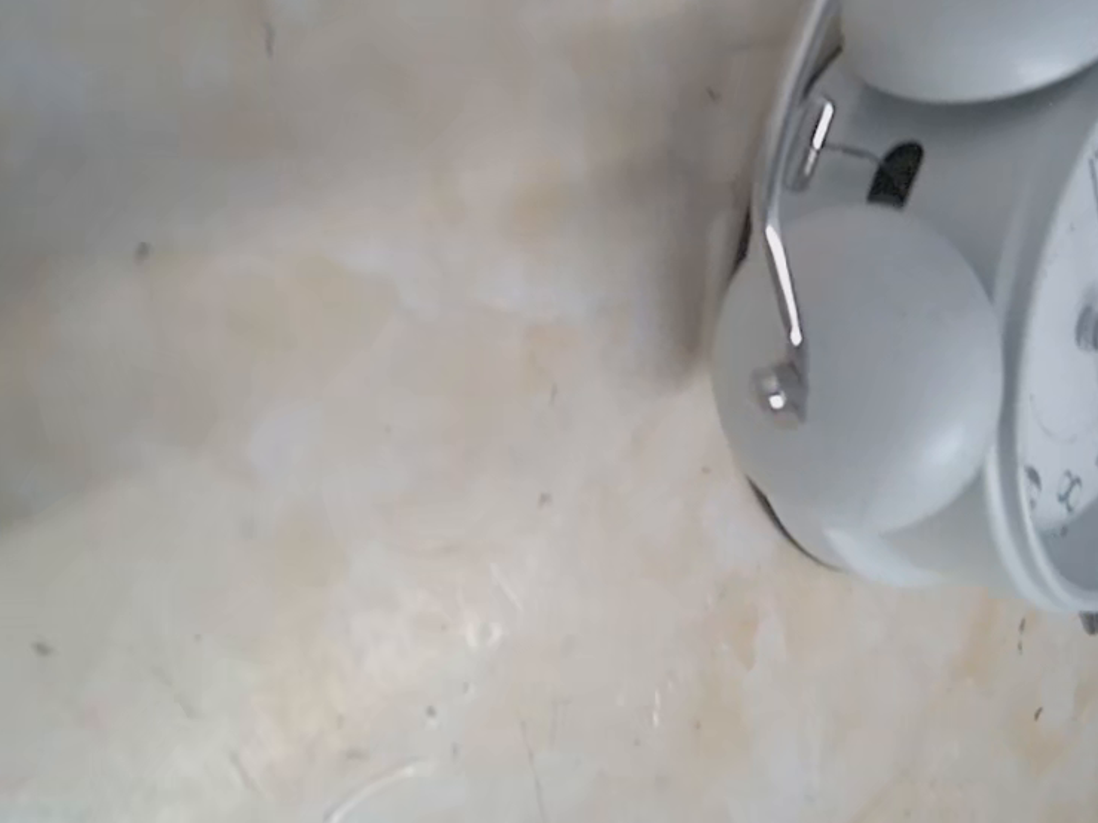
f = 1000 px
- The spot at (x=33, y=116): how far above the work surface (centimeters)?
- 0.0cm
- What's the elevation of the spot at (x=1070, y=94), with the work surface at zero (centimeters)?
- 4.9cm
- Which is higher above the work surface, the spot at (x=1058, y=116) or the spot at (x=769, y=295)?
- the spot at (x=1058, y=116)
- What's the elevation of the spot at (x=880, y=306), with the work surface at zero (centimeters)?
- 4.1cm
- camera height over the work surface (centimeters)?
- 12.4cm
